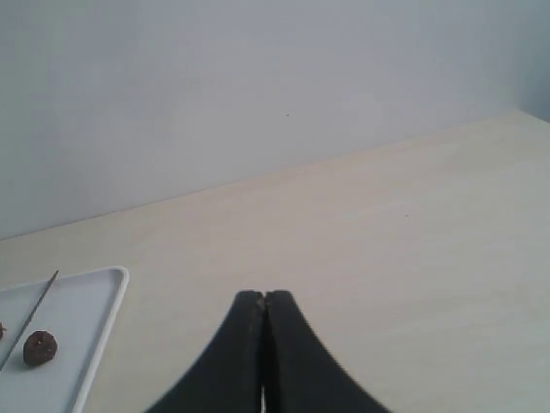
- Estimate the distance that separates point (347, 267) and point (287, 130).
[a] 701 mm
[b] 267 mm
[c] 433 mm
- b
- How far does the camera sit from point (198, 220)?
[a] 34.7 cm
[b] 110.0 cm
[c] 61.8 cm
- c
